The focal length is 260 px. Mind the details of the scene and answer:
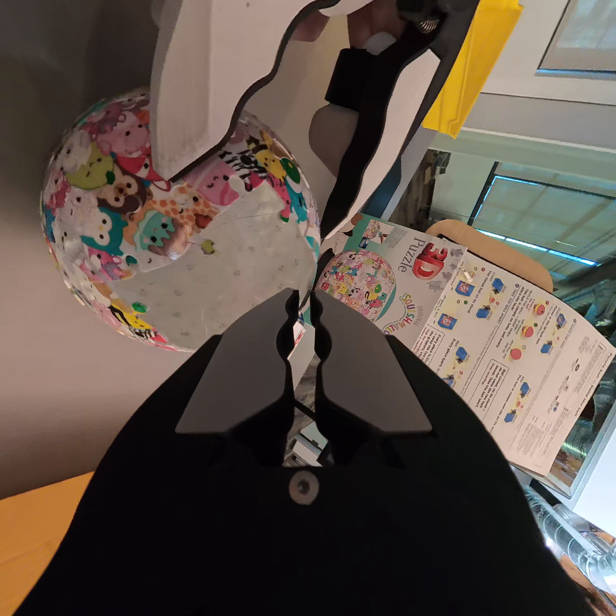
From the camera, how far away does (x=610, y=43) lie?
2.01 m

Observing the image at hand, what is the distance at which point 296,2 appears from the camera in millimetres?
67

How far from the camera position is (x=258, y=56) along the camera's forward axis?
0.07 meters

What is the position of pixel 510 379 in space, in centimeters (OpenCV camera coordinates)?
(34.1, 12.0, 43.5)

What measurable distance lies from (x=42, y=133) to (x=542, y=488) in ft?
13.14

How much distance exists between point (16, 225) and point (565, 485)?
3478 mm

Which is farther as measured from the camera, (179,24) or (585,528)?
(585,528)

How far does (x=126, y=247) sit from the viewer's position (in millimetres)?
90

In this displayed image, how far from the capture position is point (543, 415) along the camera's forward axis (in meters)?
0.46

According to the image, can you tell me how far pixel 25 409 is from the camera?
6.82 inches

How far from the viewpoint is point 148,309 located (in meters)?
0.10

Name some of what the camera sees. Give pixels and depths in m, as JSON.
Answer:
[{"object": "box", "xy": [400, 283], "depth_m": 0.358}]

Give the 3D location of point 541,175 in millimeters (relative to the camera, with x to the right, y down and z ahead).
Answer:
(3018, -1709, 3346)

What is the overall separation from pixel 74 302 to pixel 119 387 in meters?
0.09

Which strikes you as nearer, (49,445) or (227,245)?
(227,245)

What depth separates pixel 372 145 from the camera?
0.12 meters

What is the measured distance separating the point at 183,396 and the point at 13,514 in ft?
0.75

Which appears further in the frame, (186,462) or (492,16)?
(492,16)
